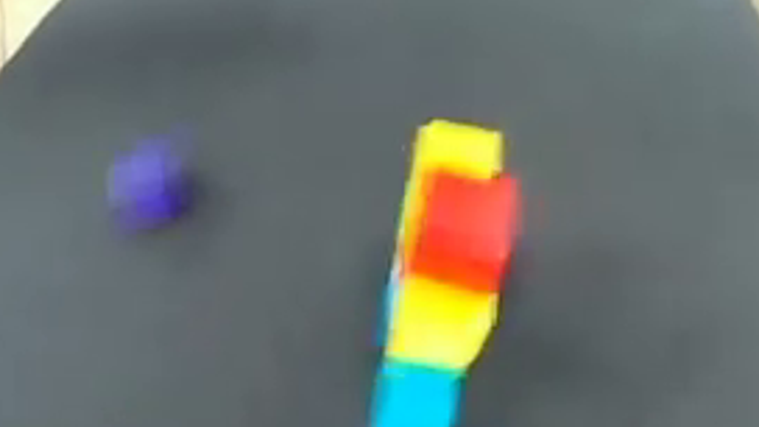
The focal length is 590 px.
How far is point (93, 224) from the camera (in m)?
0.28
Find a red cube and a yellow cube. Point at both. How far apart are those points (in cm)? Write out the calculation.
Red cube: at (467, 235), depth ≈ 18.8 cm
Yellow cube: at (442, 327), depth ≈ 20.6 cm
Offset in the image plane ≈ 3.2 cm
Depth offset = 20.6 - 18.8 = 1.8 cm
Total distance = √(offset in the image plane² + depth offset²) = √(3.2² + 1.8²) = 3.7 cm
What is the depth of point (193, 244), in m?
0.29
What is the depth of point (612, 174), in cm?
36.4
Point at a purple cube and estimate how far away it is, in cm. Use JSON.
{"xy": [149, 180], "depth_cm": 27.0}
